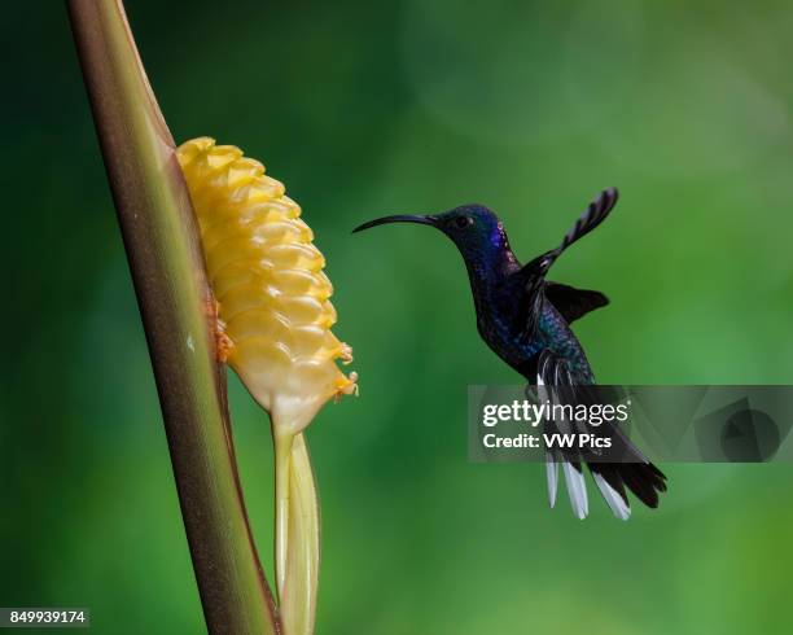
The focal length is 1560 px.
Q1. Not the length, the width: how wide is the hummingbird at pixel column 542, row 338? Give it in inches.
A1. 1.7 inches

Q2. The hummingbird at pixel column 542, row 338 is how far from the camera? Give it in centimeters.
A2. 56.6 centimeters

